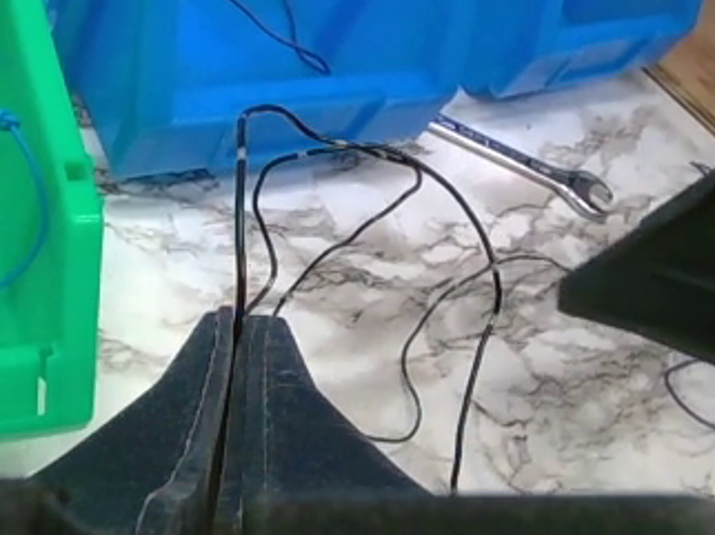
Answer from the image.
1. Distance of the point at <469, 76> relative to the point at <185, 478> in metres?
about 0.409 metres
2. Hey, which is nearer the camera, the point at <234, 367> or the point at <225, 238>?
the point at <234, 367>
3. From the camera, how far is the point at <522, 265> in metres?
about 0.426 metres
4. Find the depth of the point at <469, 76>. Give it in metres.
about 0.463 metres
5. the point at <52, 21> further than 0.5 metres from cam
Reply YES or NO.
NO
